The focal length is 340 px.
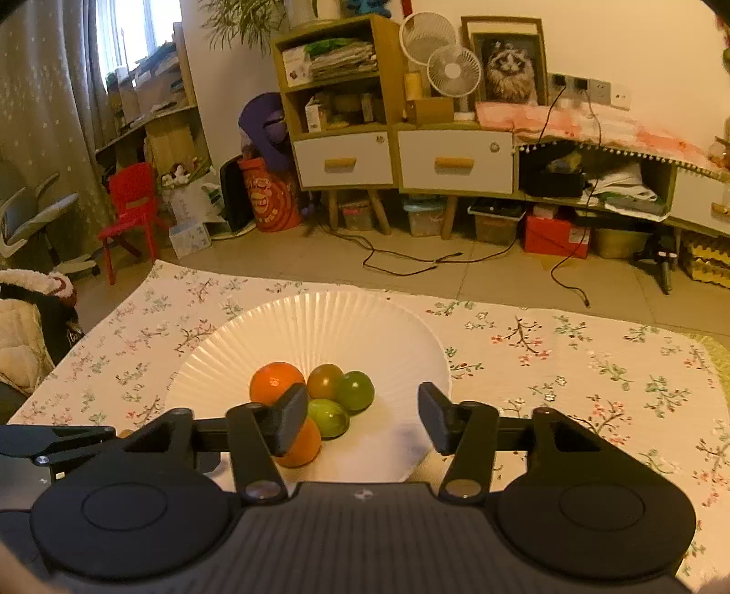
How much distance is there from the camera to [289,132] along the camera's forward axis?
3.599 feet

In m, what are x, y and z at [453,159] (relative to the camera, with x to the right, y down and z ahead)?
(0.279, -0.461, 0.940)

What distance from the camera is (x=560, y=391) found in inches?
8.76

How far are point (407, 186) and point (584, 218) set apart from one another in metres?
0.591

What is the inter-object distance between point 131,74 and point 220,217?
1.462 metres

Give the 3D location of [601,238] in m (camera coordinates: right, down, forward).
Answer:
(0.780, -0.237, 0.892)

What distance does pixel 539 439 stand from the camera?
7.0cm

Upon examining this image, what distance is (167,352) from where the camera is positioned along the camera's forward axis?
337mm

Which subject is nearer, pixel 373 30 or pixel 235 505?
pixel 235 505

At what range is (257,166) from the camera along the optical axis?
49.97 inches

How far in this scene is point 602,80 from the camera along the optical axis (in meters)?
0.742

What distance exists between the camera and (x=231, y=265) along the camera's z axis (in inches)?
49.44

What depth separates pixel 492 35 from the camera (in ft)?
2.649

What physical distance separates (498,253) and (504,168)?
11.01 inches

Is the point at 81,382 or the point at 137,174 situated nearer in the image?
the point at 81,382

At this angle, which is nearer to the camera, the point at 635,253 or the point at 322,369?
the point at 322,369

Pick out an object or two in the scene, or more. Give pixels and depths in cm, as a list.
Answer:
- wooden cabinet [397, 156]: 100.5 cm
- red chair [132, 206]: 140.0 cm

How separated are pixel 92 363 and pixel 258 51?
1475 mm
